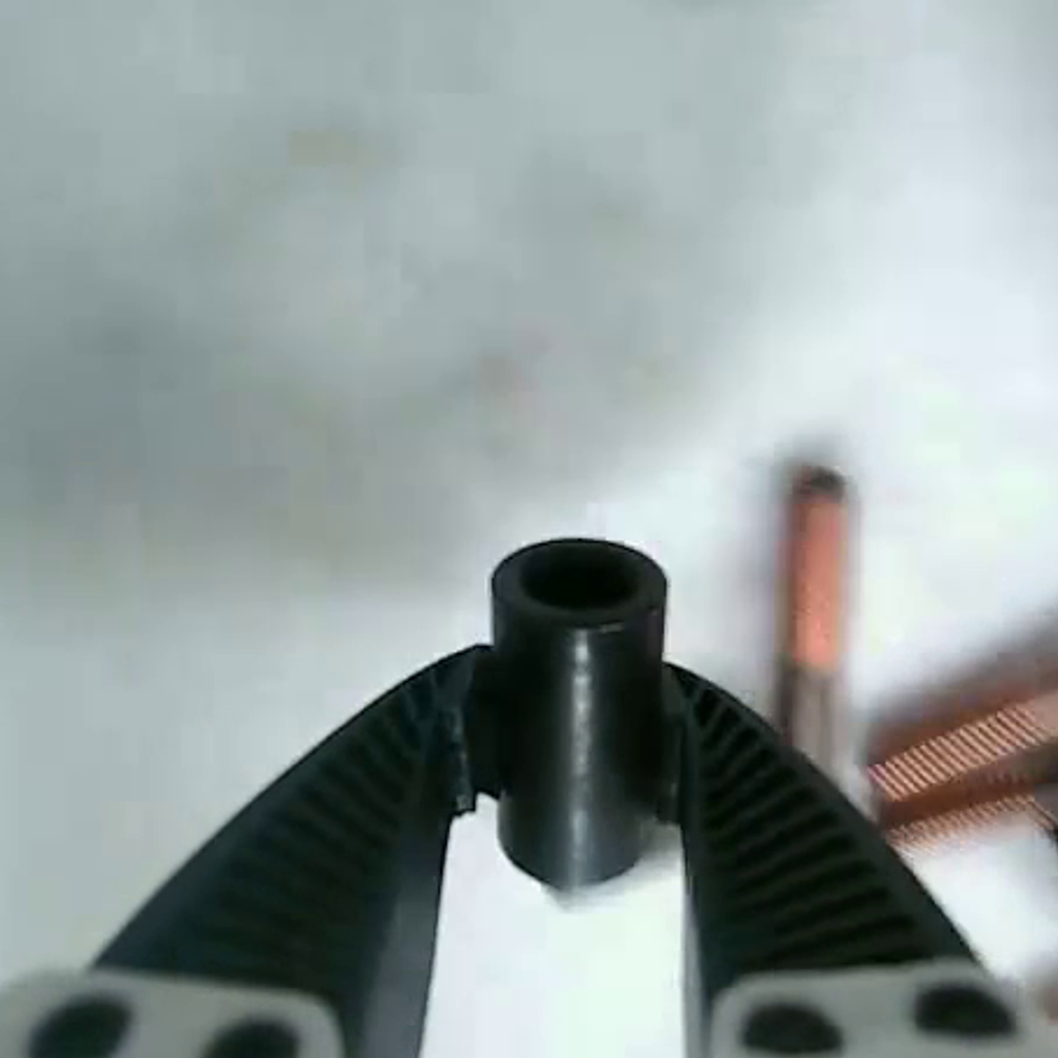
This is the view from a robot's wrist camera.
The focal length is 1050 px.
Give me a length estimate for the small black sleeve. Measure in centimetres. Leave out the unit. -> 4.4
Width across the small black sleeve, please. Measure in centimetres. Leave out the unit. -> 2.0
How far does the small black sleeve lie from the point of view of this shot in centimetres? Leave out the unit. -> 12.1
